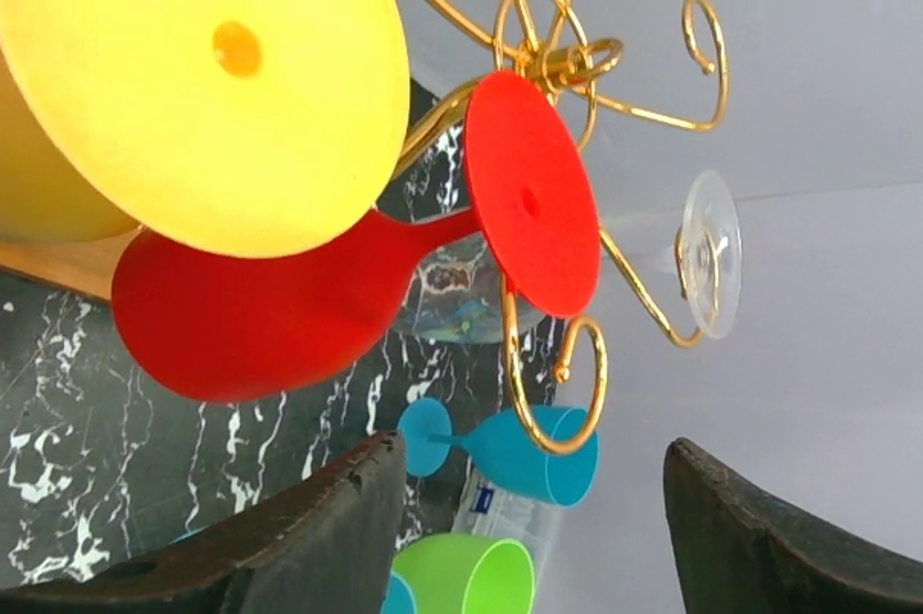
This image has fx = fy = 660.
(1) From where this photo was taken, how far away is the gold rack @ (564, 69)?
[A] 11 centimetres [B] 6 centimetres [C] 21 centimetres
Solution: C
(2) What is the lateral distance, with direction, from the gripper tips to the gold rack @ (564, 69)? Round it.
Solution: Right: 1 centimetre
